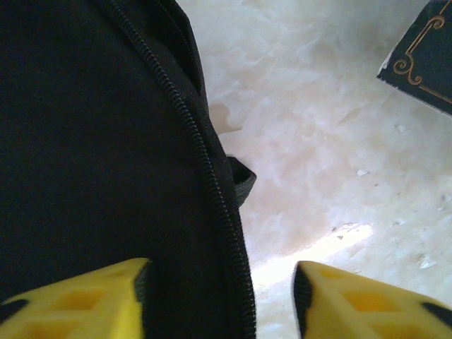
In the left-right direction, the zip at pixel <242, 293> is displaced from the claw by 0.6 centimetres right.
Measured from the fingertips, the dark book is 15.1 centimetres away.
Aiming the tool tip at the large soft black fabric backpack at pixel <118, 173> without moving forward requires 4.2 centimetres left and 2.2 centimetres up.
The camera is separated from the zip at pixel <242, 293> by 9.0 centimetres.
In the end effector frame, the vertical misalignment between the approach axis and the zip at pixel <242, 293> is 0.3 centimetres down.
